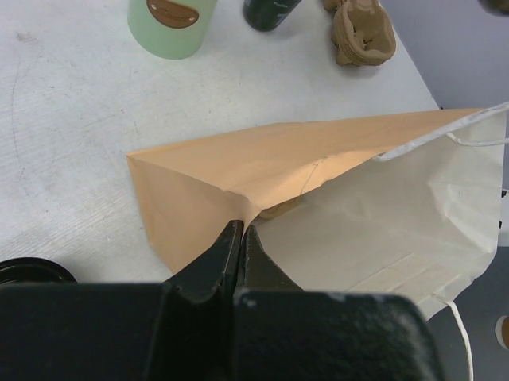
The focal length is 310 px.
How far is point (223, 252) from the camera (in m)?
0.103
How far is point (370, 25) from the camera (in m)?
0.541
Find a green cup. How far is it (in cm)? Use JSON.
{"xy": [169, 28], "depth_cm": 37.3}
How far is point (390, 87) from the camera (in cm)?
59.9
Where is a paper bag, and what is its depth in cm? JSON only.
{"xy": [406, 224], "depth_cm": 28.5}
